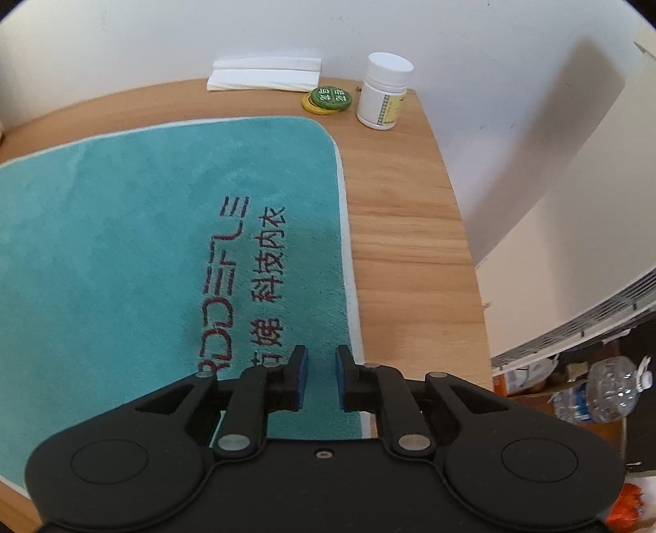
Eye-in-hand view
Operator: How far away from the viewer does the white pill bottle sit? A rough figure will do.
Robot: 0.22 m
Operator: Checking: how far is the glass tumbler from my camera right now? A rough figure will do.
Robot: Not found
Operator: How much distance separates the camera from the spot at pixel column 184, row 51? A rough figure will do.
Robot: 0.24 m
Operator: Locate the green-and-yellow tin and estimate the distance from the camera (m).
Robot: column 328, row 99, 0.25 m
